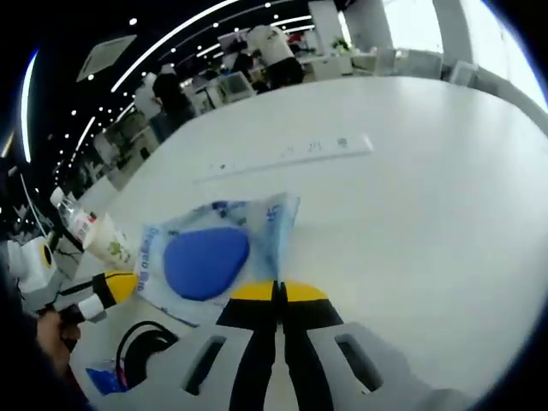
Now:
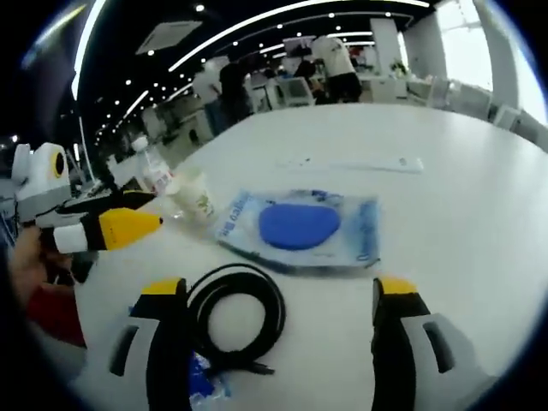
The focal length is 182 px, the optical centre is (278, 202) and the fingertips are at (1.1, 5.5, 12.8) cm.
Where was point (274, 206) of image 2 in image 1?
[177, 239]
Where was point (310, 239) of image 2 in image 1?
[216, 280]
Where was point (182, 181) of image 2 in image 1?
[96, 228]
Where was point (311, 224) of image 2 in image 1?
[216, 257]
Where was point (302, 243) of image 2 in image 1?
[208, 289]
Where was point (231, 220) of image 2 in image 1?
[143, 268]
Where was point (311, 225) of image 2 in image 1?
[216, 258]
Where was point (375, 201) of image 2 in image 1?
[283, 205]
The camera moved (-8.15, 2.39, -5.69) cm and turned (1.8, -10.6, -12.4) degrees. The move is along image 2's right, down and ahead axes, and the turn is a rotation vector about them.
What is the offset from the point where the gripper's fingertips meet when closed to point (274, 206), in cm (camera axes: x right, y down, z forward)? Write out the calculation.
Match in image 1: (177, 239)
Lens distortion: too large to triangulate
Depth by eye ≈ 26.1 cm
Right of the camera = (x − centre x) × depth / focal length = (274 − 278) × 26.1 / 182 = -0.6 cm
Down from the camera = (y − centre y) × depth / focal length = (206 − 202) × 26.1 / 182 = 0.6 cm
Offset = (right, down, depth) − fingertips = (-0.6, 0.6, 26.1) − (1.1, 5.5, 12.8) = (-1.7, -4.9, 13.3) cm
Is that point where the fingertips would close? no
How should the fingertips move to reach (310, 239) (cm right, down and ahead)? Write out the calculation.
Match in image 1: (216, 280)
Lens distortion: too large to triangulate
Depth by eye ≈ 19.9 cm
Right of the camera ≈ 3.6 cm
Down from the camera ≈ 4.2 cm
Offset = (right, down, depth) − fingertips = (3.6, 4.2, 19.9) − (1.1, 5.5, 12.8) = (2.5, -1.3, 7.1) cm
Is that point where the fingertips would close? no
